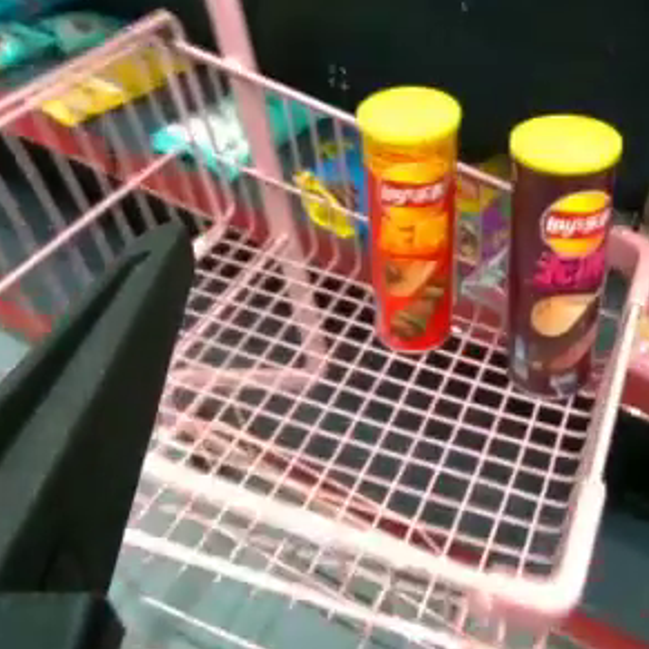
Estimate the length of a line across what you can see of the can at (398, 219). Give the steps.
Real size ~ 6.2 cm
Edges: (369, 219), (453, 219)
Size in pixels = 453 - 369 = 84 px
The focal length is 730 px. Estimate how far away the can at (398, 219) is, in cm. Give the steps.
Distance = focal length * real size / size in pixels = 730 * 6.2 / 84 = 53.9 cm
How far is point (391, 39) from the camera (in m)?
0.97
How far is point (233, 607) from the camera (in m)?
1.03
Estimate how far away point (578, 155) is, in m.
0.45
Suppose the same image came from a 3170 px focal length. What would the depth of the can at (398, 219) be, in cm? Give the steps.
Distance = focal length * real size / size in pixels = 3170 * 6.2 / 84 = 234.0 cm
